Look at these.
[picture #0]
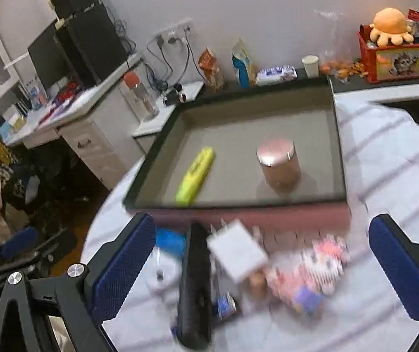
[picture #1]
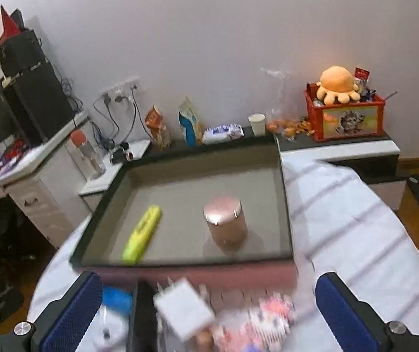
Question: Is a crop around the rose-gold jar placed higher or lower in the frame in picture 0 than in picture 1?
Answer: higher

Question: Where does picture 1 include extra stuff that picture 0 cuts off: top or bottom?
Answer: top

